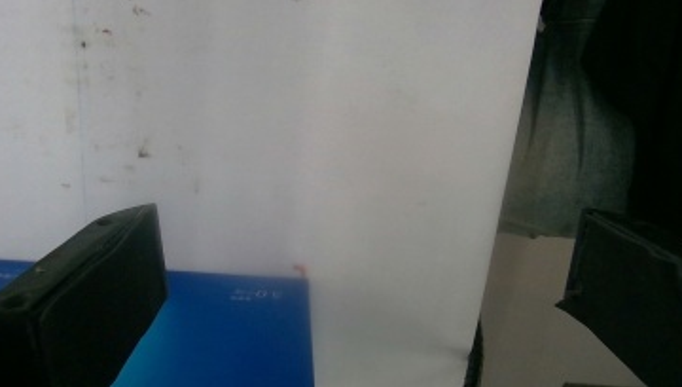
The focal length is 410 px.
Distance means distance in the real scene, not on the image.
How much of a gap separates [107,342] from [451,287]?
0.29 metres

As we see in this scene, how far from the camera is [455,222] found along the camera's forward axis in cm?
31.1

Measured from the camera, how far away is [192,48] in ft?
0.85

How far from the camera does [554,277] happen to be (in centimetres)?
113.1

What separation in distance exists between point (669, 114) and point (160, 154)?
432 millimetres

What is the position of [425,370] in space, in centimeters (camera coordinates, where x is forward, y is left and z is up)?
(34.3, -6.9, -14.6)

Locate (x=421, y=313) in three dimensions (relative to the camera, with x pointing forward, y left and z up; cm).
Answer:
(32.8, -6.3, -9.5)

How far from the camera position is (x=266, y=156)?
0.28 metres

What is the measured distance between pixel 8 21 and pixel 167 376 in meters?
0.23

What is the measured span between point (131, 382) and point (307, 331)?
9.7 centimetres

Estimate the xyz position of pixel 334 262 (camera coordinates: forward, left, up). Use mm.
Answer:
(309, 5, -52)

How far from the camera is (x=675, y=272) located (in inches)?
2.73

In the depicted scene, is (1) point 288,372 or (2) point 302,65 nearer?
(1) point 288,372

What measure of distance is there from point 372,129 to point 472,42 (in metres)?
0.09

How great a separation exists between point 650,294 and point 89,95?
297 mm

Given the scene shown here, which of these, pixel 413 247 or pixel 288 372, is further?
pixel 413 247

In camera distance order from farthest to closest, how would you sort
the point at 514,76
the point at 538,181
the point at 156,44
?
1. the point at 538,181
2. the point at 514,76
3. the point at 156,44

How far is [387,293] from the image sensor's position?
32.0cm

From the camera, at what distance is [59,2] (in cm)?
24.3

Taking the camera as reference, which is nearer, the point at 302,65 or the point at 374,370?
the point at 302,65

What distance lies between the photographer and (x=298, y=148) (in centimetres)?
28.4

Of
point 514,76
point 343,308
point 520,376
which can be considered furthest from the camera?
point 520,376

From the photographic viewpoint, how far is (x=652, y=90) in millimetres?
376
